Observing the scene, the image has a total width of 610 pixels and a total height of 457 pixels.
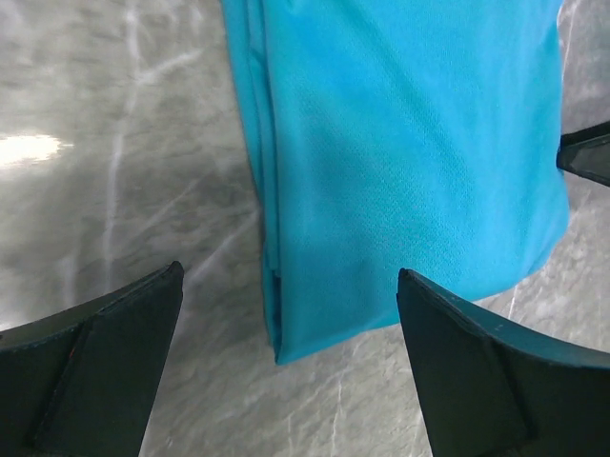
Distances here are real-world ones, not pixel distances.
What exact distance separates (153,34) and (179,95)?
0.078 ft

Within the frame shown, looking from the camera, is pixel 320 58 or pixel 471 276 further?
pixel 471 276

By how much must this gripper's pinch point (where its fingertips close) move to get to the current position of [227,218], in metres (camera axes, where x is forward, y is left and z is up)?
(0.017, 0.028, 0.023)

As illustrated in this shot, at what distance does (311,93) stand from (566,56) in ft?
0.838

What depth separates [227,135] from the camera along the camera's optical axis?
162 millimetres

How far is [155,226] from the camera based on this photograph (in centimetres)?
15.1

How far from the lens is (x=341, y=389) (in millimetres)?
211

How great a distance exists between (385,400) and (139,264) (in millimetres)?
169

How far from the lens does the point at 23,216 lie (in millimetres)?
129

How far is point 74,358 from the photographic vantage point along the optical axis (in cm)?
8.0

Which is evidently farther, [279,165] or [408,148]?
[408,148]

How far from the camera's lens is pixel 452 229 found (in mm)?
198

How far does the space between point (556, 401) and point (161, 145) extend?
0.146 metres

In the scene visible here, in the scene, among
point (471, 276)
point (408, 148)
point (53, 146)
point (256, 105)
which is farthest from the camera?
point (471, 276)

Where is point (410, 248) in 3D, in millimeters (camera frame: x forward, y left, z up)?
(187, -54, -9)

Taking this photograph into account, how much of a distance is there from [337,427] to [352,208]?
0.131m

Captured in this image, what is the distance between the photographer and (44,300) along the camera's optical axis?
0.442 feet

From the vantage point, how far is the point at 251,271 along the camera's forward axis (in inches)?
6.89

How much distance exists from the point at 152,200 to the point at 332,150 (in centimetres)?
7.8

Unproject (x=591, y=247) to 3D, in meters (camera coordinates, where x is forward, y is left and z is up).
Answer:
(0.348, -0.272, -0.015)

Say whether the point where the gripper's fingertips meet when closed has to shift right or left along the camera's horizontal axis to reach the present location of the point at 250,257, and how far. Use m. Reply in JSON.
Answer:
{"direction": "left", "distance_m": 0.019}

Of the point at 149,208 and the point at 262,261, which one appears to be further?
the point at 262,261

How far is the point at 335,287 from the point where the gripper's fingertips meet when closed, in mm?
31

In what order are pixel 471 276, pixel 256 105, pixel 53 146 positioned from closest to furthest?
pixel 53 146 < pixel 256 105 < pixel 471 276

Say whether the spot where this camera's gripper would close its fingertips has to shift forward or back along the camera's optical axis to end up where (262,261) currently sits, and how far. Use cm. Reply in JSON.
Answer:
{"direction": "forward", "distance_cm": 2.5}

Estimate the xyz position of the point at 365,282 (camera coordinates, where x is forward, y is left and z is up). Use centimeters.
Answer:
(17.9, -3.0, -2.5)

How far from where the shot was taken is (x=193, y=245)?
16.0cm
